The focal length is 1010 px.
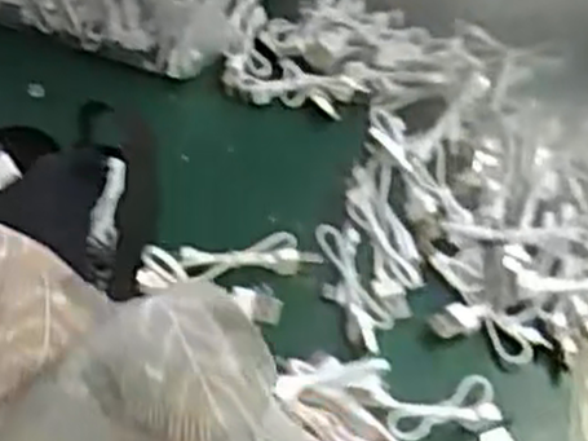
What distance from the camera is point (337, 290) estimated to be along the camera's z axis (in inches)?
20.09

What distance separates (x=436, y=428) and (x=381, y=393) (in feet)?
0.110

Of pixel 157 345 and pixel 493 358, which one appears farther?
pixel 493 358

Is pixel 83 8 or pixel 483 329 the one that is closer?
pixel 483 329

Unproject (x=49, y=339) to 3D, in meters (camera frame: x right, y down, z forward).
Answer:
(-0.065, 0.032, 0.264)

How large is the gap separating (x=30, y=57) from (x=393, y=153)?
0.218 m

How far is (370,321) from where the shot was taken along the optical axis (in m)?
0.498

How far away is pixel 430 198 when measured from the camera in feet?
1.782

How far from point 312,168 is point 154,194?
94 mm

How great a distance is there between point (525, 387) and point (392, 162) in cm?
13.5

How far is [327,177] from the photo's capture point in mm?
545

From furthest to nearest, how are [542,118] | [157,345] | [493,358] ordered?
[542,118] → [493,358] → [157,345]

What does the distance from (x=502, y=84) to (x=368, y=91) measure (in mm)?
75

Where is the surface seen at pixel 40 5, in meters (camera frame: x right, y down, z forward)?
(-0.146, -0.125, 0.576)

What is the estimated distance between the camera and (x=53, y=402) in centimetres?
25.5

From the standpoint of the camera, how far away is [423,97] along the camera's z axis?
23.11 inches

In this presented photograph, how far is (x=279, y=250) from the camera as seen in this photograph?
20.24 inches

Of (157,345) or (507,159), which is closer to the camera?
(157,345)

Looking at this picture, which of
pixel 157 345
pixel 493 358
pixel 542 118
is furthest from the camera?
pixel 542 118

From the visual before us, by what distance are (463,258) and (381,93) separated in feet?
0.390

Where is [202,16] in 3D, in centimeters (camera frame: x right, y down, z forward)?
(-5.1, -11.4, 56.4)

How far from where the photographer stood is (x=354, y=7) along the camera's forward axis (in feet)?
2.071

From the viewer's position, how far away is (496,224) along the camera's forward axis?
530 millimetres
